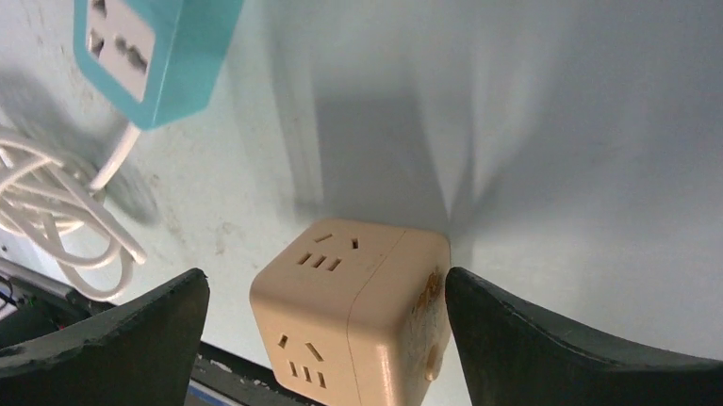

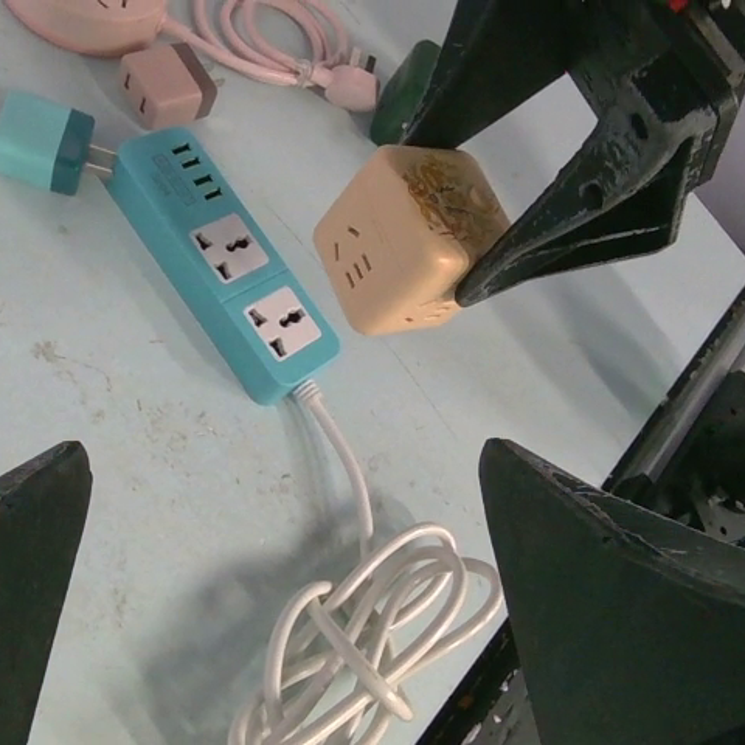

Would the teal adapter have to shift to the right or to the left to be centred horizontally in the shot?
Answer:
right
